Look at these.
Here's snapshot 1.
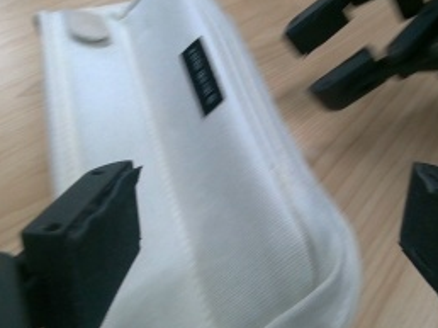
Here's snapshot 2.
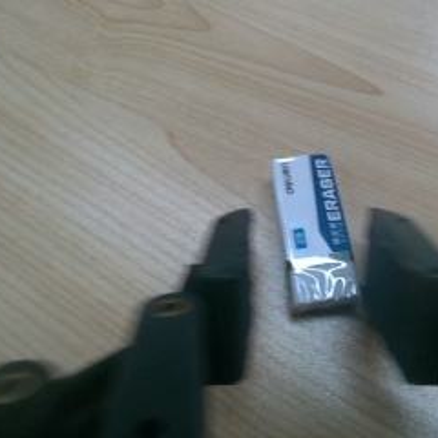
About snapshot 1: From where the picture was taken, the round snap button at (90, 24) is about 0.226 meters away.
